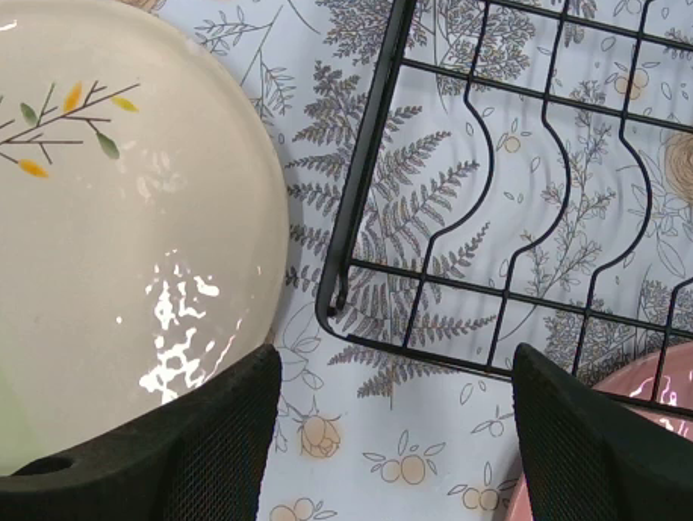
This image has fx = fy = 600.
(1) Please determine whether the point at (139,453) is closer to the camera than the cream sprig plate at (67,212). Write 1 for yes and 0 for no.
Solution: 1
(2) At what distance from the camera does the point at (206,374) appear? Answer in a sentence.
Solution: Measured from the camera, the point at (206,374) is 10 inches away.
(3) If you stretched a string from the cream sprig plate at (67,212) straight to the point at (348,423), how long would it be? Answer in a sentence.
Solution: The real-world distance between the cream sprig plate at (67,212) and the point at (348,423) is approximately 6 inches.
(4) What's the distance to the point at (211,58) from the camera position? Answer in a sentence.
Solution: Along the camera's viewing axis, the point at (211,58) is 11 inches out.
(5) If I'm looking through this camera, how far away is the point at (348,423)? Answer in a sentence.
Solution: The point at (348,423) sits 10 inches from the camera.
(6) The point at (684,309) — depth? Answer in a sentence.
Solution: From the viewpoint of this photo, the point at (684,309) is 10 inches away.
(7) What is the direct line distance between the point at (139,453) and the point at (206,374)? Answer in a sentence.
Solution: The straight-line distance between the point at (139,453) and the point at (206,374) is 7 inches.
